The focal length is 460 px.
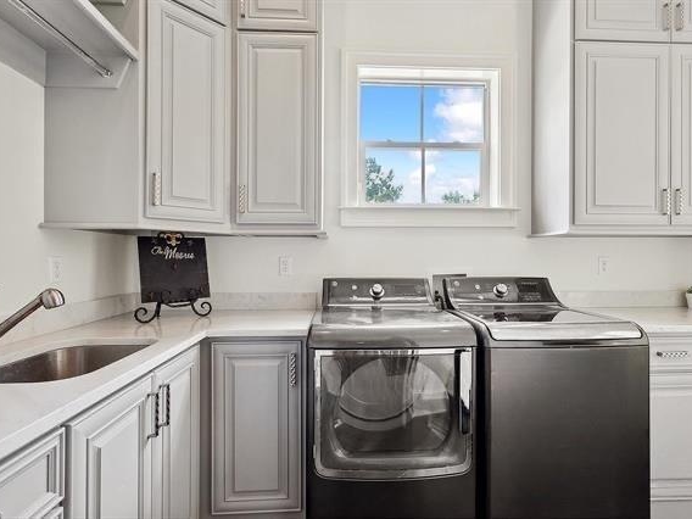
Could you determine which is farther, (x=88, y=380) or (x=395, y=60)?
(x=395, y=60)

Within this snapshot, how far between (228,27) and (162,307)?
1.43 metres

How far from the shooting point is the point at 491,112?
269 centimetres

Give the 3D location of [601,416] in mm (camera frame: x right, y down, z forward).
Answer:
(1011, 620, 1808)

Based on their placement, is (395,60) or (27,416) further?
(395,60)

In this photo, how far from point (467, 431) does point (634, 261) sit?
1.63 meters

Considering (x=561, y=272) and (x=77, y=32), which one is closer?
(x=77, y=32)

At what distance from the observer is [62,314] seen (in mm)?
1833

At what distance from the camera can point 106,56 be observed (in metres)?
1.78

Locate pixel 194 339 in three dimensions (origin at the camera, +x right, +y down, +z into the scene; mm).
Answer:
(-565, 298, 1736)

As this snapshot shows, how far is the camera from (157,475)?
1447 millimetres

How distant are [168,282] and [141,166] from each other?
62cm

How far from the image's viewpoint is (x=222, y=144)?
215cm

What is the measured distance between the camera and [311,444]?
1798 mm

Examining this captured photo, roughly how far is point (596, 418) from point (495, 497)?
0.51 metres

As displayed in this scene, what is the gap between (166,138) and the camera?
1.91 m

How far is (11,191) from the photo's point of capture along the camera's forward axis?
5.16 feet

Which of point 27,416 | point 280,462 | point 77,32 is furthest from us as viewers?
point 280,462

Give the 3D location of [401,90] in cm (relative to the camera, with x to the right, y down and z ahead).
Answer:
(33, -100, 273)

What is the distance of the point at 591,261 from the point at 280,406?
6.36 feet

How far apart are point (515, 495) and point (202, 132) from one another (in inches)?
78.0

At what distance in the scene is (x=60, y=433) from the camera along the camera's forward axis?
95cm

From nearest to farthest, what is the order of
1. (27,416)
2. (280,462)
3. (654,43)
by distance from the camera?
(27,416) → (280,462) → (654,43)
